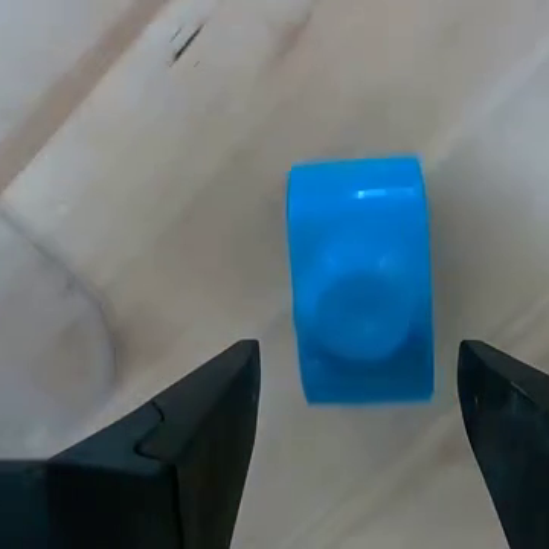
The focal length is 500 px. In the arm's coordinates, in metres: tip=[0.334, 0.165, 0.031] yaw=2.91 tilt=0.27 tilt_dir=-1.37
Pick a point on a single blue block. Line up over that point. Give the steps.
Single blue block: at (357, 281)
Going straight down, the gripper lands at: (364, 365)
Error right in the picture ~ -0.002 m
Error up in the picture ~ 0.020 m
Picture right, in the arm's axes = (cos(yaw), sin(yaw)) = (cos(2.91), sin(2.91)) = (-0.973, 0.230)
Picture up, in the arm's axes = (-sin(yaw), cos(yaw)) = (-0.230, -0.973)
Move = error right * picture right + error up * picture up = -0.002 * (-0.973, 0.230) + 0.020 * (-0.230, -0.973) = (-0.003, -0.020) m
Target = tip + move = (0.334, 0.165) + (-0.003, -0.020) = (0.331, 0.145) m
Length of the move = sqrt((-0.003)**2 + (-0.020)**2) = 0.02022 m
Lined up to begin with (within 0.02 m)? 0.02022 >= 0.02, so no
